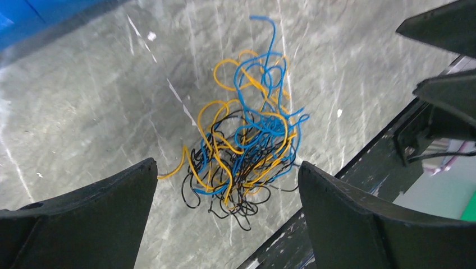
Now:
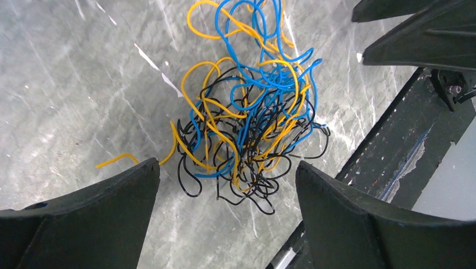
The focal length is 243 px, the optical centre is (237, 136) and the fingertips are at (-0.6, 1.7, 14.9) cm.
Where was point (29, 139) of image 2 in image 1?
[72, 141]
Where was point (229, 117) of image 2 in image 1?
[229, 148]
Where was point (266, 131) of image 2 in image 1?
[256, 165]
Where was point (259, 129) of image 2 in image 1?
[251, 161]
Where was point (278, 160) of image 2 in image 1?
[260, 189]
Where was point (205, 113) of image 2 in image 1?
[211, 142]
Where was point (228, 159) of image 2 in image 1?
[224, 184]
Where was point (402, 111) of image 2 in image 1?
[366, 161]
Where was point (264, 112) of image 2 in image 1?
[257, 149]
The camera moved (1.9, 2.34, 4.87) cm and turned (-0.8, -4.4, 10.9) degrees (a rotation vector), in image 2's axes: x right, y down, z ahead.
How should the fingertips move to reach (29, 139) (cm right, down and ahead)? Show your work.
Match in image 1: (72, 141)
Lens distortion: small
With the camera's turn undone = (72, 141) rotated by (0.8, 4.4, -10.9) degrees = (101, 165)
Parallax in x = 101 - 29 = 72 px
Pixels from centre = 101 - 237 = -136 px
Depth = (focal length · move right - pixels from centre · move ahead) / parallax = (243 · 1.9 - (-136) · 4.87) / 72 = (461.7 - (-662.32)) / 72 = 1124.02 / 72 = 15.6 cm
Right of the camera = (x - centre x) · depth / focal length = (29 - 237) · 15.6 / 243 = -13.4 cm
Down from the camera = (y - centre y) · depth / focal length = (139 - 136) · 15.6 / 243 = 0.2 cm
From the fingertips = (right, down, depth) - fingertips = (-13.4, 0.2, 15.6) - (-0.6, 1.7, 14.9) = (-12.8, -1.5, 0.7) cm
Between the fingers? no
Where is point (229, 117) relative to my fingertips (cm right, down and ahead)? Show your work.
Match in image 1: (229, 148)
Lens distortion: small
With the camera's turn undone = (229, 148) rotated by (0.8, 4.4, -10.9) degrees = (250, 144)
Parallax in y = 144 - 117 = 27 px
Pixels from centre = 144 - 136 = 8 px
Depth = (focal length · move down - pixels from centre · move ahead) / parallax = (243 · 2.34 - 8 · 4.87) / 27 = (568.62 - 38.96) / 27 = 529.66 / 27 = 19.6 cm
Right of the camera = (x - centre x) · depth / focal length = (229 - 237) · 19.6 / 243 = -0.6 cm
Down from the camera = (y - centre y) · depth / focal length = (117 - 136) · 19.6 / 243 = -1.5 cm
From the fingertips = (right, down, depth) - fingertips = (-0.6, -1.5, 19.6) - (-0.6, 1.7, 14.9) = (0.0, -3.2, 4.7) cm
Between the fingers? no
